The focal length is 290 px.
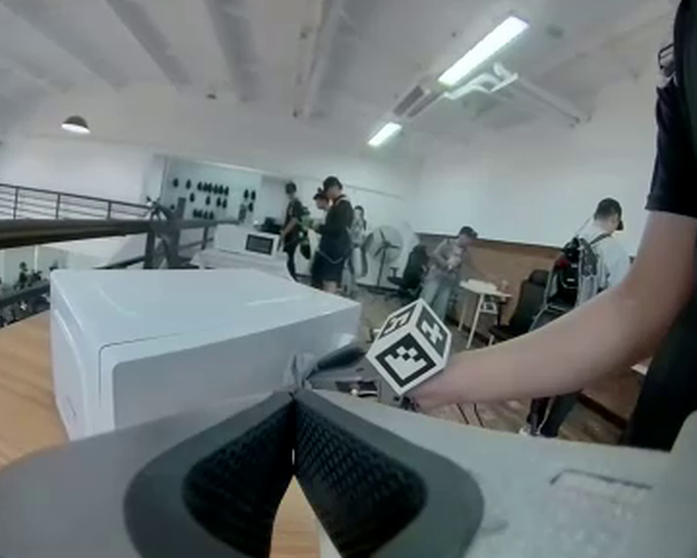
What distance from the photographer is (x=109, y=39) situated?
2724mm

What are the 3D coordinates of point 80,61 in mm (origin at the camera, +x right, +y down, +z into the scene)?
(-4427, -3664, 2880)

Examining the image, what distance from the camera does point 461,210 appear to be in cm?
483.8

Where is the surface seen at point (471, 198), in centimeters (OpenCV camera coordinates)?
(201.9, -125.7, 459.9)

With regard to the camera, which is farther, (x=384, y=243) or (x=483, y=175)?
(x=384, y=243)

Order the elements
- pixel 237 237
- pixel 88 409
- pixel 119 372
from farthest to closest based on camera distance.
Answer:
pixel 237 237 → pixel 88 409 → pixel 119 372

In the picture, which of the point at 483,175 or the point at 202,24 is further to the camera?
the point at 483,175

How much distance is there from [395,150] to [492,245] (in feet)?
8.88

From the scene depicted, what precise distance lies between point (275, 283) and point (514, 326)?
12.836 ft

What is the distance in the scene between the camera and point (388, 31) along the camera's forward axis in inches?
107.00

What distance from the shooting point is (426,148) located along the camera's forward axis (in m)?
5.72

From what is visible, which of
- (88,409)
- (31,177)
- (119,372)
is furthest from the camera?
(31,177)

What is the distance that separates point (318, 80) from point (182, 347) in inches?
182.96

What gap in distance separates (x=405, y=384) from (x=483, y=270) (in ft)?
15.08

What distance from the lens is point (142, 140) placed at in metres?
4.37

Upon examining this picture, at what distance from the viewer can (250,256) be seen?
2.63 m

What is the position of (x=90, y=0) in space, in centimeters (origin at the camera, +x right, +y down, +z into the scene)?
(-314.9, -352.5, 184.1)

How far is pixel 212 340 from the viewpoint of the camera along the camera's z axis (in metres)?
0.28

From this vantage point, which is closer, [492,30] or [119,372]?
[119,372]

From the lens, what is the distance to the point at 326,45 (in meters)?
2.93

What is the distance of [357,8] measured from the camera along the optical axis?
2372 mm

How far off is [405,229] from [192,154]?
447.5cm

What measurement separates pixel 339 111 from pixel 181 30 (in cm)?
317.2
